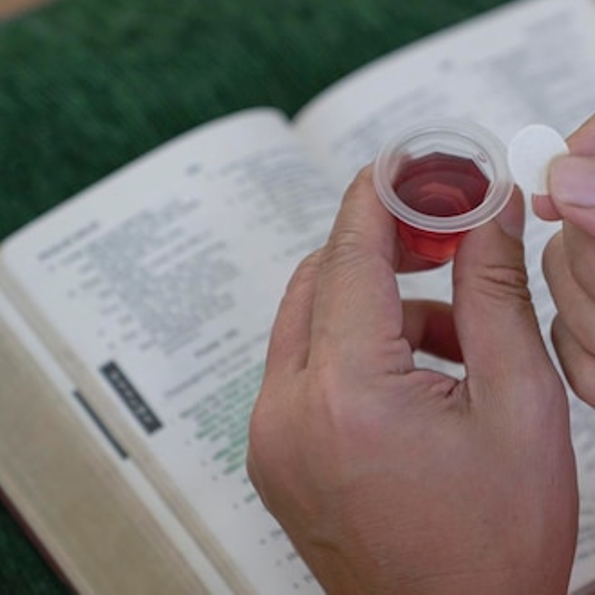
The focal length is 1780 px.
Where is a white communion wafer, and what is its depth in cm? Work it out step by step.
Pixel: (534, 156)
Opposite edges: (523, 190), (545, 125)
Span in the image = √((545 - 523)² + (190 - 125)²) = 69 px
Actual span ≈ 2.0 cm
Depth = focal length · actual span / span in the image = 1780 · 2.0 / 69 = 51.6 cm
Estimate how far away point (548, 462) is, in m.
0.483
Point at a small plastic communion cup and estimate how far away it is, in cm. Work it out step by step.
Pixel: (442, 183)
Opposite edges: (404, 245), (480, 127)
Span in the image = √((480 - 404)² + (245 - 127)²) = 140 px
Actual span ≈ 4.1 cm
Depth = focal length · actual span / span in the image = 1780 · 4.1 / 140 = 52.1 cm
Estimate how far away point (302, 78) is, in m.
0.646
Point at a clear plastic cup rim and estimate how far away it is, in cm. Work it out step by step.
Pixel: (453, 145)
Opposite edges: (373, 169), (510, 174)
Span in the image = √((510 - 373)² + (174 - 169)²) = 137 px
Actual span ≈ 4.0 cm
Depth = focal length · actual span / span in the image = 1780 · 4.0 / 137 = 52.0 cm
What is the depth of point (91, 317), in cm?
55.6
